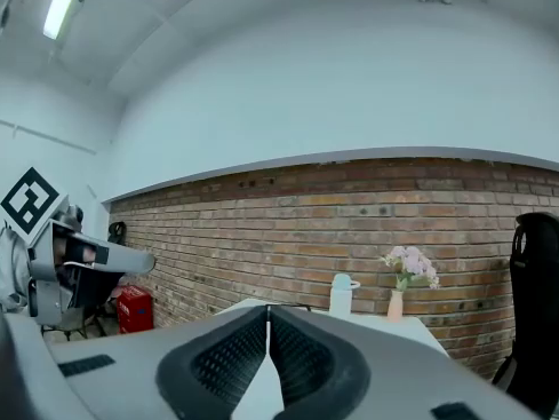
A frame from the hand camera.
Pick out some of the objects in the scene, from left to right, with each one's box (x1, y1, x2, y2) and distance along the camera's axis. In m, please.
1. red box: [117, 285, 153, 333], 1.047 m
2. white bottle: [329, 274, 360, 318], 0.597 m
3. pink flower bouquet: [381, 246, 439, 292], 0.474 m
4. pink vase: [386, 290, 404, 322], 0.517 m

